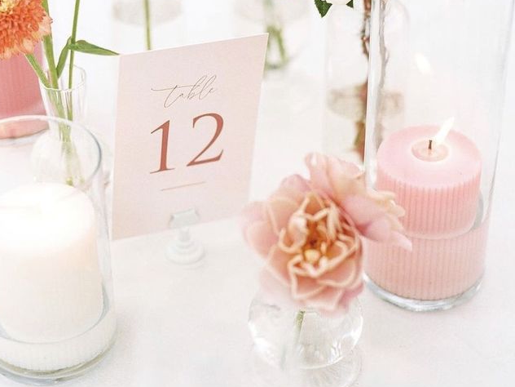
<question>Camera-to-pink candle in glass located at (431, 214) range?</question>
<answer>103.1 centimetres.</answer>
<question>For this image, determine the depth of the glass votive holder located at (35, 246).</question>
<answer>96.8 centimetres.</answer>
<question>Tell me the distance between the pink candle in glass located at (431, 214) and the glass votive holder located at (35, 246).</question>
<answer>26.6 centimetres.</answer>
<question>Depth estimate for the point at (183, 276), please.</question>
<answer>109.4 centimetres.</answer>
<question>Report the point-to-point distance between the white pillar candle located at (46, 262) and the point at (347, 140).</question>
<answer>30.5 centimetres.</answer>
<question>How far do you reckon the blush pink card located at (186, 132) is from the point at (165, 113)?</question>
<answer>2.5 centimetres.</answer>
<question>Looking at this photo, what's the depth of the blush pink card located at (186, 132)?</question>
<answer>105.3 centimetres.</answer>
